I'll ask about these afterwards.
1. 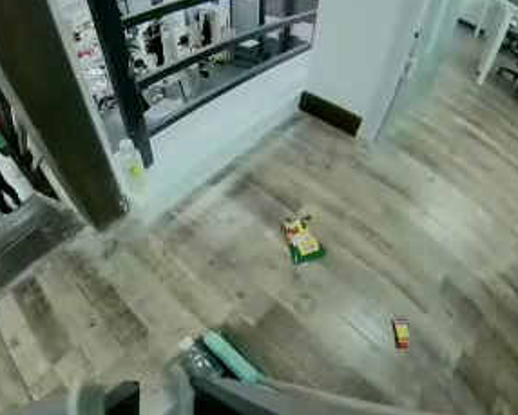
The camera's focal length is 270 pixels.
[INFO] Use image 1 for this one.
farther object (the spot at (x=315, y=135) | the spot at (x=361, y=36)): the spot at (x=315, y=135)
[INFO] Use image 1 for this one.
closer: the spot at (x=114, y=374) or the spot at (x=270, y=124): the spot at (x=114, y=374)
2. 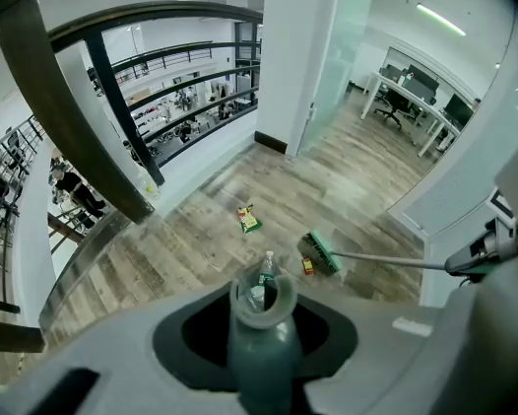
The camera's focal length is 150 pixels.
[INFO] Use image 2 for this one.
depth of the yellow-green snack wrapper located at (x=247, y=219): 32.6 in
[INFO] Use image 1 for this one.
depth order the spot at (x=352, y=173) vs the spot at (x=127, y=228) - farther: the spot at (x=352, y=173)
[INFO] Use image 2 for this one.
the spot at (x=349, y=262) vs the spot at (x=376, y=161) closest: the spot at (x=349, y=262)
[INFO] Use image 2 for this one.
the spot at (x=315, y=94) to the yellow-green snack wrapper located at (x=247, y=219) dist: 35.4 in
